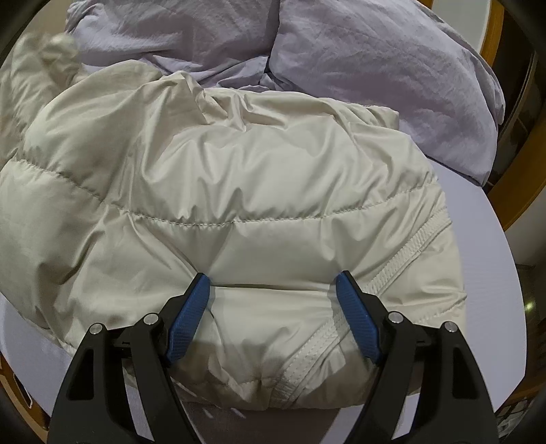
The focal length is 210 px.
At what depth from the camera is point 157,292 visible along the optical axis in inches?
4.03

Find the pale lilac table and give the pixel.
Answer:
(485, 239)

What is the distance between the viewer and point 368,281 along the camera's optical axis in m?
0.112

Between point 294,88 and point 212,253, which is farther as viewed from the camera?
point 294,88

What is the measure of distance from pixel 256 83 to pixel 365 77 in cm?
20.0

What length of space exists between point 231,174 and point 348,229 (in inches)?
2.74

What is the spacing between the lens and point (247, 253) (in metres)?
0.109

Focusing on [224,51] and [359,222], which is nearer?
[359,222]

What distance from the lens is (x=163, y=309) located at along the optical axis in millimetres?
76

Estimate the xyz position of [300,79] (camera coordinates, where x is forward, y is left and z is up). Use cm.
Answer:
(30.2, -4.9, 24.8)

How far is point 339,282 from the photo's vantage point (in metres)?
0.104

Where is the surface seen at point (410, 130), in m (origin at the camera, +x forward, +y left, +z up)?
(0.291, -0.249, 0.164)

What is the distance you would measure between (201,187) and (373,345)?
10.8cm

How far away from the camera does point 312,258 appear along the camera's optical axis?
0.358 ft

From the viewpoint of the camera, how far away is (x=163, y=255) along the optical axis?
10.7cm

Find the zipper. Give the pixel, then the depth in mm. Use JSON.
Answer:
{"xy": [392, 270], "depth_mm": 108}

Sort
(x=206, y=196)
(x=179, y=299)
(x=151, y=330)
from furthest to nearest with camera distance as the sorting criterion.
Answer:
(x=206, y=196), (x=179, y=299), (x=151, y=330)

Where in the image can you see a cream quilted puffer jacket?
[239,171]

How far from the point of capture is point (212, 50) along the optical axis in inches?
10.84

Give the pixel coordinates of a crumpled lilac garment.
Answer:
(375, 51)

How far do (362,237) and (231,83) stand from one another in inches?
14.46
